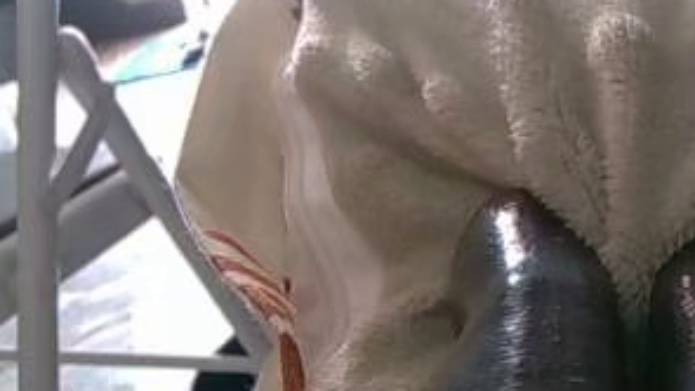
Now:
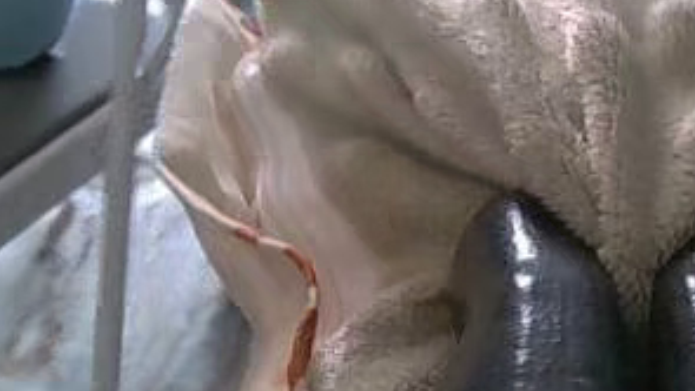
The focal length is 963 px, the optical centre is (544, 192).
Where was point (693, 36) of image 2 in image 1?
moved
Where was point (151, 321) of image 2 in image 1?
out of view
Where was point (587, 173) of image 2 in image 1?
moved
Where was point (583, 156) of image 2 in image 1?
moved
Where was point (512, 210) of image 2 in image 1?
moved
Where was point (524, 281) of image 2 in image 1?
moved
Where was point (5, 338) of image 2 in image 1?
out of view
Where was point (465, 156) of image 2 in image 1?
moved
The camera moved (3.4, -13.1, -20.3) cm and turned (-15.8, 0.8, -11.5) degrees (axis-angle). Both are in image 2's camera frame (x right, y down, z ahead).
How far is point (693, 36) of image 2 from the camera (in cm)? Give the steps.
Match in image 1: it moved, so can't triangulate
Estimated depth: about 10.6 cm
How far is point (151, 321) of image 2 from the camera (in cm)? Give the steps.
Match in image 1: out of view, so can't triangulate
Estimated depth: about 110.4 cm
